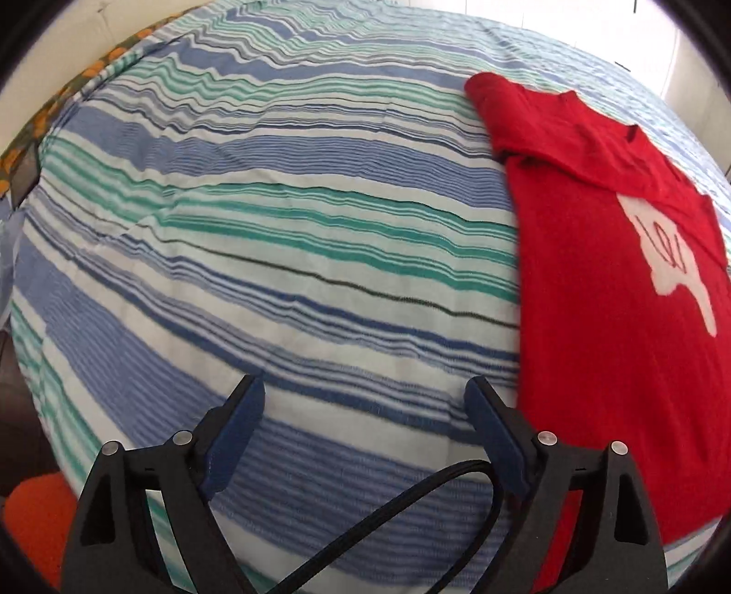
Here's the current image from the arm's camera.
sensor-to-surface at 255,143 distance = 211 millimeters
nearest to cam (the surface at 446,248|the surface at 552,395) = The surface at 552,395
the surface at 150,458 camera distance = 52 millimeters
